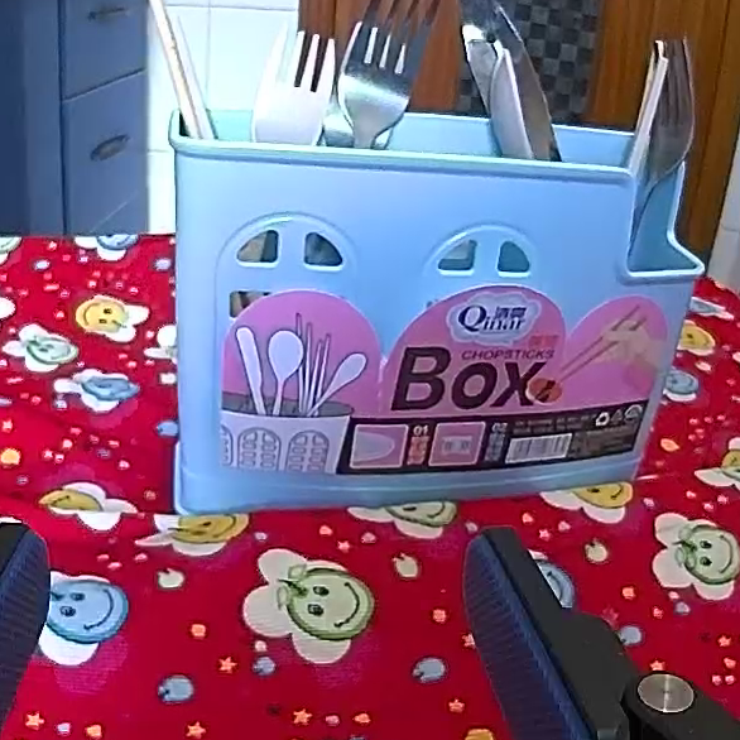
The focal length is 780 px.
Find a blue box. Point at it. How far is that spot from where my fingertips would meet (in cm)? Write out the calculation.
Where the fingertips would meet: pixel (262, 537), depth ≈ 13.1 cm
Blue box: pixel (500, 331), depth ≈ 24.0 cm
Ahead = object depth - fingertip depth = 24.0 - 13.1 = 10.9 cm
Right of the fingertips ≈ 7.5 cm
Down from the fingertips ≈ -3.6 cm
Distance = √(ahead² + right² + down²) = √(10.9² + 7.5² + (-3.6)²) = 13.7 cm
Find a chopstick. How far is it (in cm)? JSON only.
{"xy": [177, 58], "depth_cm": 26.0}
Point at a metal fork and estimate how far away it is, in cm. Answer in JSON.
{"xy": [388, 47], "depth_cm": 27.1}
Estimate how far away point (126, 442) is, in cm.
32.2
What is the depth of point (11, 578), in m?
0.10
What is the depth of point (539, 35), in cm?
130.1
